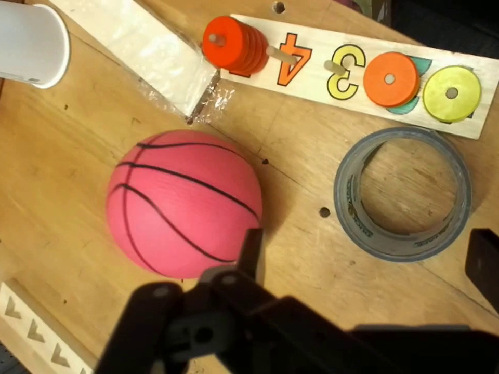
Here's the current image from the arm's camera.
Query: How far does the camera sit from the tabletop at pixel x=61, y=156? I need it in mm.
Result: That's 447 mm.
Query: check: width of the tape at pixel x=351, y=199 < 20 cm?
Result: Yes.
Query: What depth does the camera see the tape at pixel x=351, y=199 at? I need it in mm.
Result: That's 289 mm.
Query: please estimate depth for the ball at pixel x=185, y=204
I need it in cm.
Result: Maybe 25.9 cm.
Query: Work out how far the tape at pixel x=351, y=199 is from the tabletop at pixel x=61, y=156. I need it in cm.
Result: I'd say 35.8 cm.
